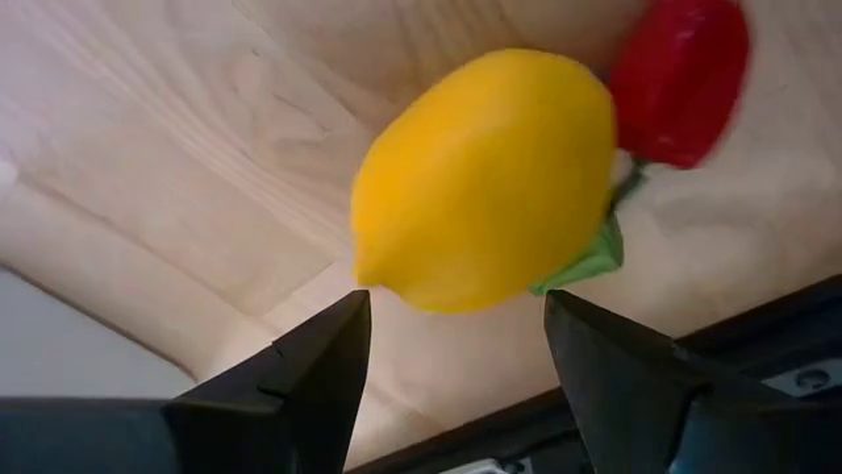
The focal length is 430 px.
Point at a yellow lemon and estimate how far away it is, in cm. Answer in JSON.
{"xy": [483, 182], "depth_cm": 9.1}
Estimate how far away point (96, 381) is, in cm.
16.1
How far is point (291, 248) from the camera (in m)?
0.151
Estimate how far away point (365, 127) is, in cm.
12.3
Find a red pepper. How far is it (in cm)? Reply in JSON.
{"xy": [679, 70], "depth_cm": 8.7}
